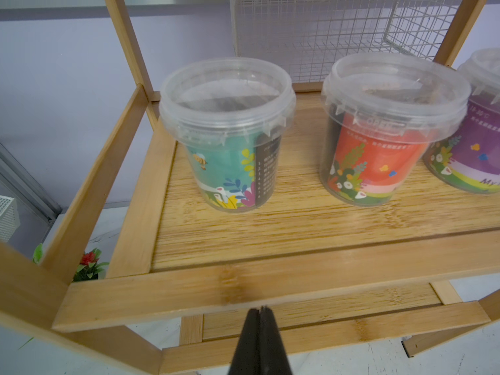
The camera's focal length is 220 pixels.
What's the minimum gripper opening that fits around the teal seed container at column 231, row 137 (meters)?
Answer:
0.060 meters.
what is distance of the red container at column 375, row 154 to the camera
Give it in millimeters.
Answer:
116 millimeters.
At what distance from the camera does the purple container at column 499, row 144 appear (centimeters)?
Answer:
12.5 centimeters.
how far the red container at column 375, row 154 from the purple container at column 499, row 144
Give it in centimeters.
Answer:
7.6 centimeters.
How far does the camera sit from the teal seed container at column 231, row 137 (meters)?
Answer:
0.099 meters.
